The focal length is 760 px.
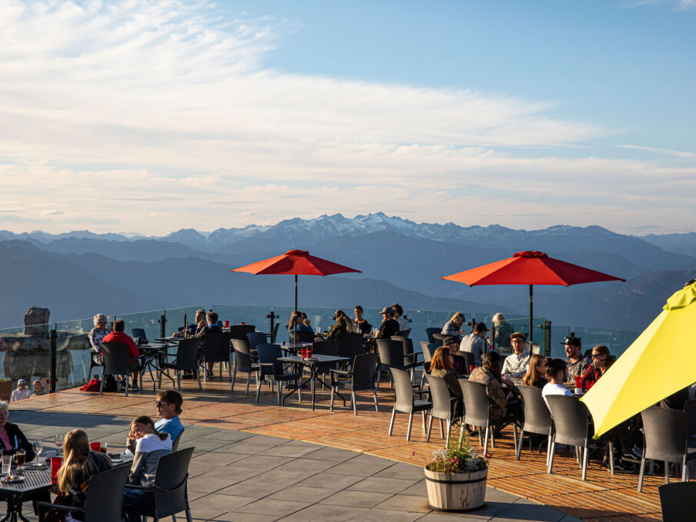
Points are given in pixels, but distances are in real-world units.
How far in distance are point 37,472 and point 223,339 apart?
7.47m

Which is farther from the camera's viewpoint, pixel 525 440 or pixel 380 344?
pixel 380 344

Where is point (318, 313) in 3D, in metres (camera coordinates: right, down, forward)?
(-0.68, 1.21, 17.63)

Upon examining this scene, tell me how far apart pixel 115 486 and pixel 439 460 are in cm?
277

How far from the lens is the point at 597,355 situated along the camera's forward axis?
8.33 meters

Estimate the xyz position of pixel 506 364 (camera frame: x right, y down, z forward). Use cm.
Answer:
(215, 140, 1026)

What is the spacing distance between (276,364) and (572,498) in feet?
19.4

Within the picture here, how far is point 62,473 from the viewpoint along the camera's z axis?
5.07 metres

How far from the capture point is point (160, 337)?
15.9m

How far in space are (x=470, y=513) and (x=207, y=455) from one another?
11.1ft

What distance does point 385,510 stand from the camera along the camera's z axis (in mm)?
6479

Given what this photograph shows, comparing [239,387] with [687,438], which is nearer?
[687,438]

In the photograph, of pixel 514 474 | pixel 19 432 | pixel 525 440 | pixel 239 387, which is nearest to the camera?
pixel 19 432

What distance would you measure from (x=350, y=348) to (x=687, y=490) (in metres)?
9.11

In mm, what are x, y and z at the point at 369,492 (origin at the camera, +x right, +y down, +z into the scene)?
(200, 2132, 7001)

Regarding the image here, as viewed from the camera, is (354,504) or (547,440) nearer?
(354,504)

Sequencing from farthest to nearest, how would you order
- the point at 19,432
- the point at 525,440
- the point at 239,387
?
the point at 239,387
the point at 525,440
the point at 19,432

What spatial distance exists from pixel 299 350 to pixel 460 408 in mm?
4771

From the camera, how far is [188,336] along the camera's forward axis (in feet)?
49.5

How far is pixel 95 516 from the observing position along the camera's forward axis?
4920mm

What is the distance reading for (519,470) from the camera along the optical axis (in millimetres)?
7732

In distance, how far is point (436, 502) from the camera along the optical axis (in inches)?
255

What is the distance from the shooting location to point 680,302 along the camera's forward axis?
2.71 meters
